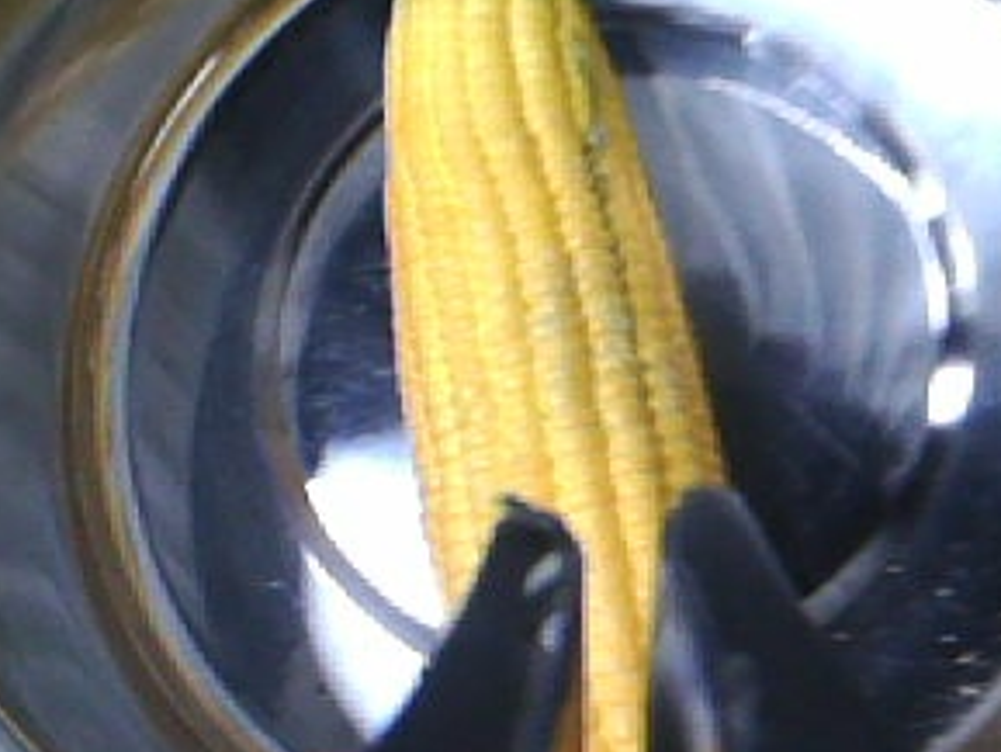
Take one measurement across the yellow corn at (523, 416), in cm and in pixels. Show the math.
Real size ≈ 4.7 cm
Endpoints: (414, 435), (707, 385)
Size in pixels = √((707 - 414)² + (435 - 385)²) = 297 px
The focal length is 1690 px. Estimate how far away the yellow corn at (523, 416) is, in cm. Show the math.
Depth = focal length × real size / size in pixels = 1690 × 4.7 / 297 = 26.7 cm
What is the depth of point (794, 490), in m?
0.307
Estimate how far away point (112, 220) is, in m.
0.320
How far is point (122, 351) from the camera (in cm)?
31.8
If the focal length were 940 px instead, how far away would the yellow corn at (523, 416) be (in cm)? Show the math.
Depth = focal length × real size / size in pixels = 940 × 4.7 / 297 = 14.9 cm
